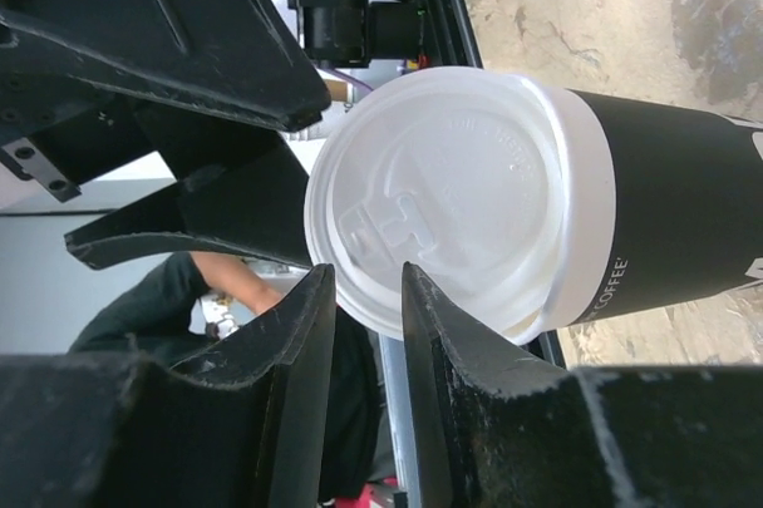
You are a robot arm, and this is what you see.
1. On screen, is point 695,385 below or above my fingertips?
below
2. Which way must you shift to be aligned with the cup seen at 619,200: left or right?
right
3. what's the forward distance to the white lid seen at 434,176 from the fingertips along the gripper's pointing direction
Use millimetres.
roughly 25 mm
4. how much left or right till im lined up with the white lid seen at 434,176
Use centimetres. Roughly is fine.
right 2 cm
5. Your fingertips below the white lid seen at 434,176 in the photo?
yes
